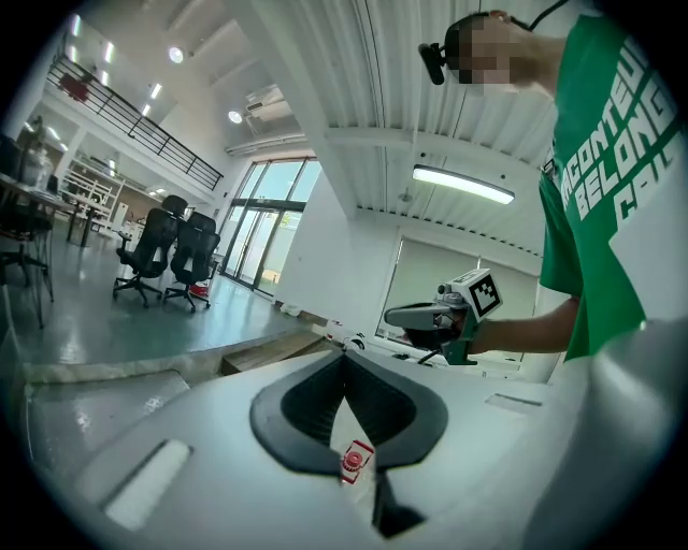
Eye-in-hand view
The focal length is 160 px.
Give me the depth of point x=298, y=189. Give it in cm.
around 442.2 centimeters

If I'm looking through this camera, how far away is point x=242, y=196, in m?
around 5.052 meters

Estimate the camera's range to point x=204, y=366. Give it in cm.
around 102.1 centimeters

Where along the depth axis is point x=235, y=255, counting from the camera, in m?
around 4.592 meters

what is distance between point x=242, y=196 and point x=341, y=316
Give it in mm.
around 5471 millimeters

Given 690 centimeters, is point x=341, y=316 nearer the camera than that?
yes

